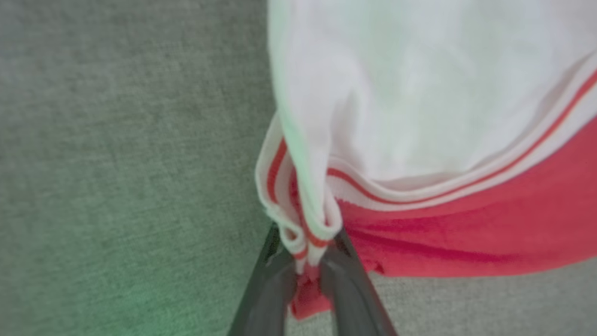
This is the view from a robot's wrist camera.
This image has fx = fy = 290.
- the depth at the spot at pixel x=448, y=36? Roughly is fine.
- Estimated at 10 centimeters.
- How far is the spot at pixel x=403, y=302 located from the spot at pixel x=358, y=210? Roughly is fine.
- Close to 4 centimeters.
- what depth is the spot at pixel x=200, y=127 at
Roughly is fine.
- That's 10 centimeters.
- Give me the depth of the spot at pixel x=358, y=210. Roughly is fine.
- I'd estimate 10 centimeters.
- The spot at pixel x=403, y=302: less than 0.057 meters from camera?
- No
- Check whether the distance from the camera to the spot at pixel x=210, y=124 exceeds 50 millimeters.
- Yes
